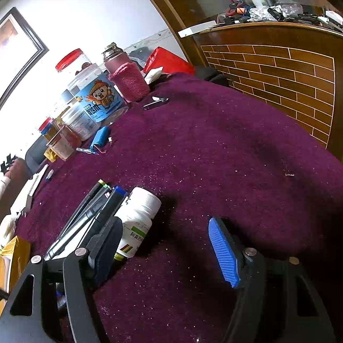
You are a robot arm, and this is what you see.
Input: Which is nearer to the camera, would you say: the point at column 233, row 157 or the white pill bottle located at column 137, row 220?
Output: the white pill bottle located at column 137, row 220
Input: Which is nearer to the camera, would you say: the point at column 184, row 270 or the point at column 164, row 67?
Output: the point at column 184, row 270
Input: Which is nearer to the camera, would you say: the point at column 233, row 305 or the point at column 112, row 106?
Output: the point at column 233, row 305
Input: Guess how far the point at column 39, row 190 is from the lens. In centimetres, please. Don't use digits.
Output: forty centimetres
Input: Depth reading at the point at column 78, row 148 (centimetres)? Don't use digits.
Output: thirty-eight centimetres
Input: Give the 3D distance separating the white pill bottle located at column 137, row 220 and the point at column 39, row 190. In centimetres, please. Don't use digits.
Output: forty-nine centimetres
